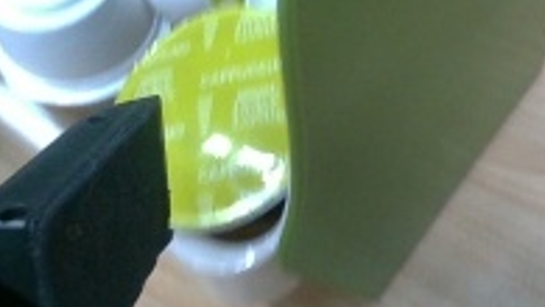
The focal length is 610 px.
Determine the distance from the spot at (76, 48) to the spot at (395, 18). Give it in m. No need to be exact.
Looks like 0.09 m.

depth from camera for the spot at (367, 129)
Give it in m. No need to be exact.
Around 0.12 m.

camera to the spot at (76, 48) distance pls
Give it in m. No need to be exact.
Around 0.16 m.

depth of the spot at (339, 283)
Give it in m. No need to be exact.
It's about 0.15 m away.

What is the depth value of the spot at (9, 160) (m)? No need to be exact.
I'd estimate 0.24 m.

